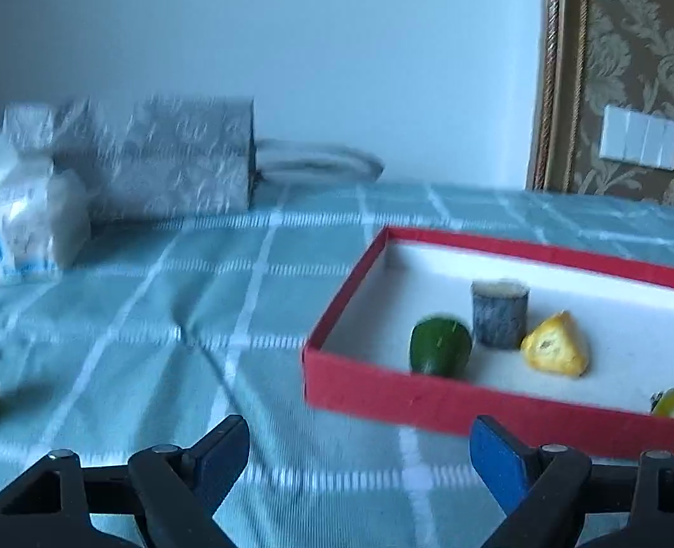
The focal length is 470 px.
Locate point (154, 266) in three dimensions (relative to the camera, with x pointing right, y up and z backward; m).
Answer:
(-0.153, 0.008, -0.379)

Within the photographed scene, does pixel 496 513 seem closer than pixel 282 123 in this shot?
Yes

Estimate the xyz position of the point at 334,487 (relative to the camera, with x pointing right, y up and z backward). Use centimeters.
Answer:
(-0.2, -8.8, -18.4)

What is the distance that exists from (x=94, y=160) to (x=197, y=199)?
0.123 metres

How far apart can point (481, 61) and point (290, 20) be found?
30.4 cm

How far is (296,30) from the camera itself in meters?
0.666

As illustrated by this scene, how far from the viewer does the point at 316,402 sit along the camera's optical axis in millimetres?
225

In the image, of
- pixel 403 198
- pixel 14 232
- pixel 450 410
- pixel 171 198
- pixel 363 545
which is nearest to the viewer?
pixel 363 545

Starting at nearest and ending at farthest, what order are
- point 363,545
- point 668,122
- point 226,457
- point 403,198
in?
point 226,457 < point 363,545 < point 403,198 < point 668,122

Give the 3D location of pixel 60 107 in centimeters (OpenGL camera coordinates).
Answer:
(-30.2, 18.6, -43.3)

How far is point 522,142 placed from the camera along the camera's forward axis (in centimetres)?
70.5

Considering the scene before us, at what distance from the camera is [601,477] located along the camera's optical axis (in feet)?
0.267

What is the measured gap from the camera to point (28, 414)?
21.0 cm

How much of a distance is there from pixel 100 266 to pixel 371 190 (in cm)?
34.0

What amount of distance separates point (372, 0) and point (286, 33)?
0.141 meters

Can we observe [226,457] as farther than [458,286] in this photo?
No

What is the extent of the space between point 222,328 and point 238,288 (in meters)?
0.055

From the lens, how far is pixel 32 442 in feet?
0.628

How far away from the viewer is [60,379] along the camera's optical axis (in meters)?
0.237

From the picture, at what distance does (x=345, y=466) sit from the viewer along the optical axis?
194mm

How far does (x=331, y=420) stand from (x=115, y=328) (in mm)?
161

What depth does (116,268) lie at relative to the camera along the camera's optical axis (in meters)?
0.374

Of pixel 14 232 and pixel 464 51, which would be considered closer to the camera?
pixel 14 232
